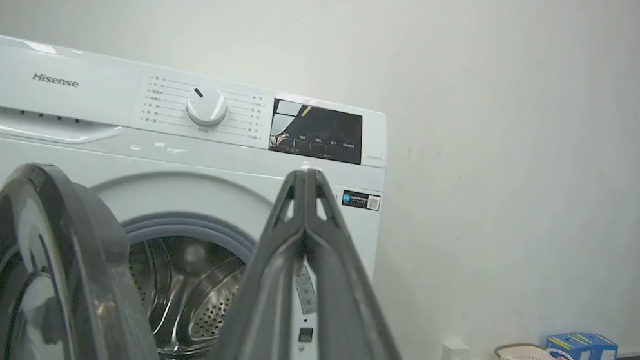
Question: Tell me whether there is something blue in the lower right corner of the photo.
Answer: Yes, there is.

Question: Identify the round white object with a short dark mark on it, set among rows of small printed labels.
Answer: It is a dial for choosing a setting.

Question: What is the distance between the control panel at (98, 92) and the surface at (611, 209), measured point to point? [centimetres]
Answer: 183.5 centimetres

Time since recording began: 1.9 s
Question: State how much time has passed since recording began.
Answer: 1.9 seconds

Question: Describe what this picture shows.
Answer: A gripper is held in front of a white Hisense washing machine with its round door open, beside a plain pale wall.

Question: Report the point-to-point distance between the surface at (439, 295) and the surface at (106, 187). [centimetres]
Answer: 116.7 centimetres

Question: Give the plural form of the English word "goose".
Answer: Geese

